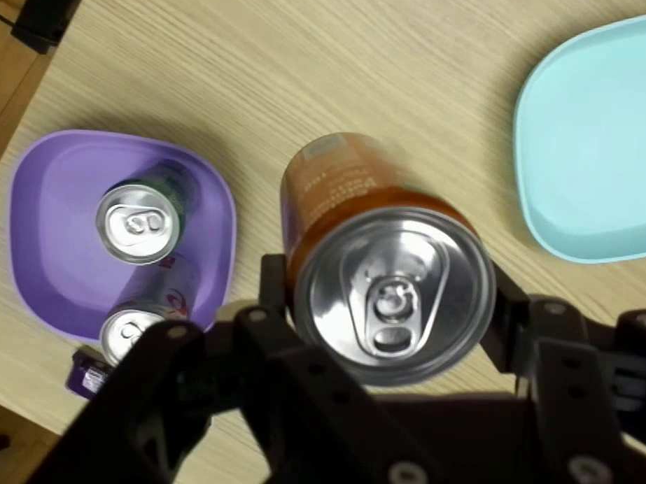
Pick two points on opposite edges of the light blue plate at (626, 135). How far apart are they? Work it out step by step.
True size ≈ 18.9 cm
Opposite edges: (618, 22), (618, 261)
Size in pixels = 261 - 22 = 239 px
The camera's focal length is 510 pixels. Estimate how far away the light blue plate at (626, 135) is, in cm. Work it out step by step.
Distance from the camera = focal length * true size / size in pixels = 510 * 18.9 / 239 = 40.3 cm
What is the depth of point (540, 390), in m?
0.089
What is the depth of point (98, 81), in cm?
40.4
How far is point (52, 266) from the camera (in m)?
0.450
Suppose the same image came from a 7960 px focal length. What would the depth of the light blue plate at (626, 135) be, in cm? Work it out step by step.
Distance from the camera = focal length * true size / size in pixels = 7960 * 18.9 / 239 = 629.5 cm
